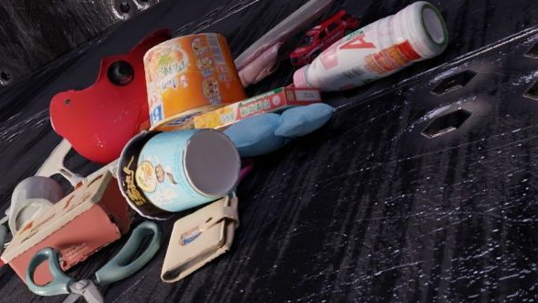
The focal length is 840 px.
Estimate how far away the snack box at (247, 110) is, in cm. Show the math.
Edge pixels: (189, 125), (317, 90)
Actual size ≈ 17.4 cm
Apparent size = √((317 − 189)² + (125 − 90)²) = 133 px
Distance = focal length × actual size / apparent size = 840 × 17.4 / 133 = 109.9 cm
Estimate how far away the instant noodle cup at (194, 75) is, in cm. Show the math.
Edge pixels: (146, 90), (234, 61)
Actual size ≈ 13.1 cm
Apparent size = √((234 − 146)² + (90 − 61)²) = 93 px
Distance = focal length × actual size / apparent size = 840 × 13.1 / 93 = 118.3 cm
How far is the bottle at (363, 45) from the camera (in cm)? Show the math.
Edge pixels: (295, 86), (443, 18)
Actual size ≈ 20.2 cm
Apparent size = √((443 − 295)² + (86 − 18)²) = 163 px
Distance = focal length × actual size / apparent size = 840 × 20.2 / 163 = 104.1 cm
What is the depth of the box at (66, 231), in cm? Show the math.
Edge pixels: (13, 270), (122, 194)
Actual size ≈ 16.8 cm
Apparent size = √((122 − 13)² + (270 − 194)²) = 133 px
Distance = focal length × actual size / apparent size = 840 × 16.8 / 133 = 106.1 cm
